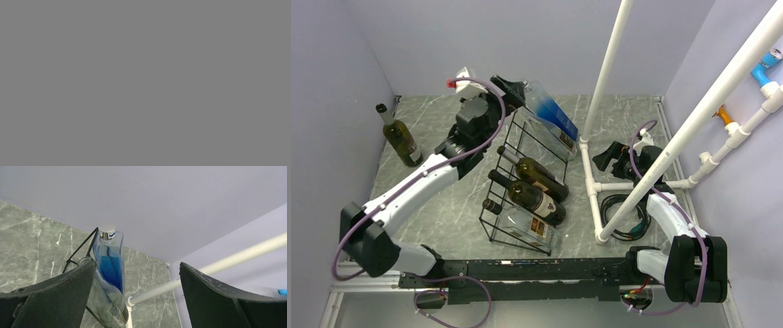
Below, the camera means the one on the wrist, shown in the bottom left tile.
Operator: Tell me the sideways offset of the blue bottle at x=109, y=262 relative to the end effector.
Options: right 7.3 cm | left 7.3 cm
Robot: left 7.3 cm
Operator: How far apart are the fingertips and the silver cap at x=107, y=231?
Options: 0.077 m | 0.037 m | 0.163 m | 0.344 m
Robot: 0.163 m
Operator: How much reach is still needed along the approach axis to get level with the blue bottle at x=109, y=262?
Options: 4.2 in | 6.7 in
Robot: 4.2 in
